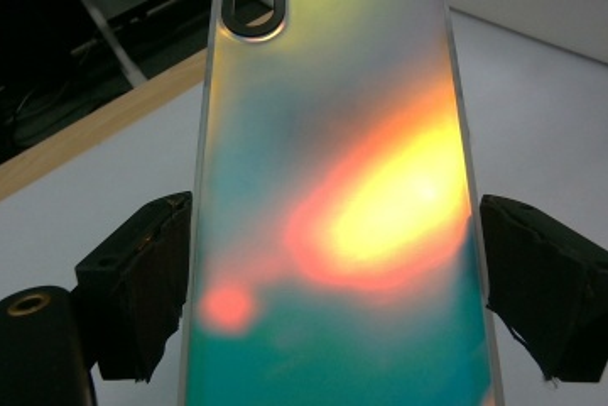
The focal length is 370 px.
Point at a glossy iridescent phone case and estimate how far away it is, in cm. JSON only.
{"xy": [338, 320], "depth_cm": 7.7}
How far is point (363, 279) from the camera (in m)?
0.08
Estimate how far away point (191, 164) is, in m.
0.33
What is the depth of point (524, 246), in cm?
7.4
